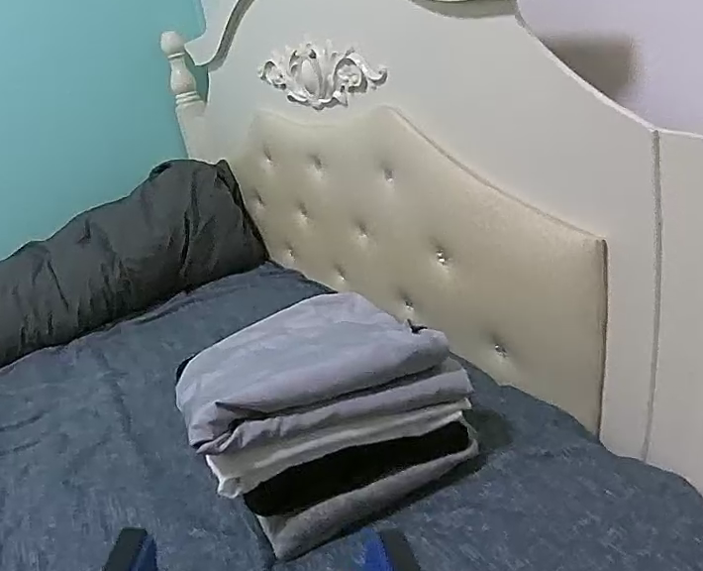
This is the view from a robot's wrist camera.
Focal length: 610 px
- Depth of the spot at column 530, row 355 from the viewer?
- Estimated at 68.4 cm.
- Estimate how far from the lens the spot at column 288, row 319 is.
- Estimated at 74.9 cm.
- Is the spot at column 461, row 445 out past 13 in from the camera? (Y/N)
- Y
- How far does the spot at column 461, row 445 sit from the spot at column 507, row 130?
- About 32.7 cm, straight-line.
